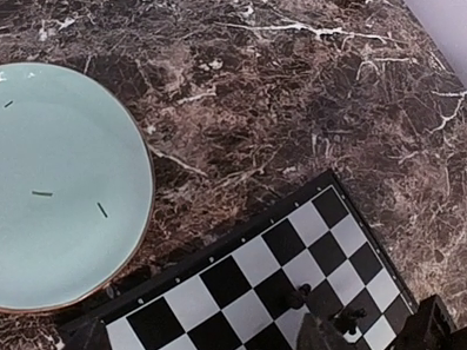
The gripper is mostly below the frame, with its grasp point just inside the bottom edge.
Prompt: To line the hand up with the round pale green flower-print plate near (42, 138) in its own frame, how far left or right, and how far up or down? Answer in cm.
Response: 12.6 cm to the left, 4.7 cm down

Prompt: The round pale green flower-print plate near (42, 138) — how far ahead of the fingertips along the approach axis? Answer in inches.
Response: 8.4 in

